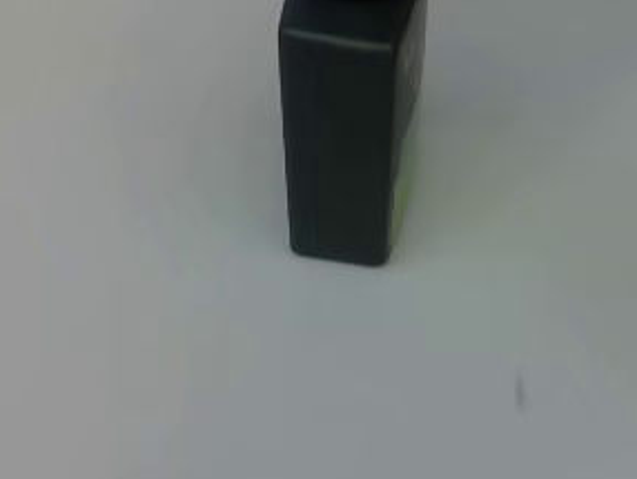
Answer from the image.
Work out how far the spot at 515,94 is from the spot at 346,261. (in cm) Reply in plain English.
About 10.1 cm.
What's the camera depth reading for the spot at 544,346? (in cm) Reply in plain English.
Around 42.7 cm.
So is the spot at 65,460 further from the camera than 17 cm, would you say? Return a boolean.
True
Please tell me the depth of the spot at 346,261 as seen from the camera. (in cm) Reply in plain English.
Approximately 44.9 cm.
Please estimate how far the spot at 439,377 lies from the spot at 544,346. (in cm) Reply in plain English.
I'd say 3.6 cm.
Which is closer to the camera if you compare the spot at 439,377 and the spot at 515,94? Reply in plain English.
Looks like the spot at 439,377.
